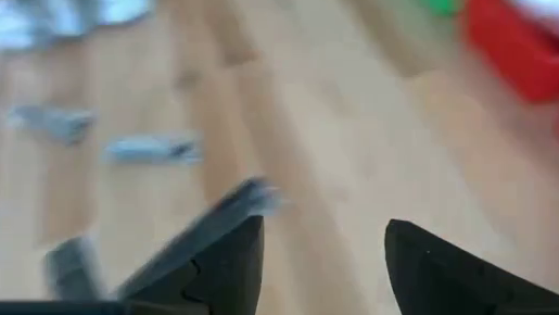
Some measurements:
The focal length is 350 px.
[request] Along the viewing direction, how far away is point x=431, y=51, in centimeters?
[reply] ~29.7 cm
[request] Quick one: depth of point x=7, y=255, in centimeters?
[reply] ~27.1 cm
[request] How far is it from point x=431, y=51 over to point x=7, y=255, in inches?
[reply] ~14.8 in
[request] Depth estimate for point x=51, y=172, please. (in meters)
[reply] ~0.306 m
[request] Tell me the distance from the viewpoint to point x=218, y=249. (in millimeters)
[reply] ~81 mm
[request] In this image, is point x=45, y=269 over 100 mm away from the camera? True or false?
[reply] true
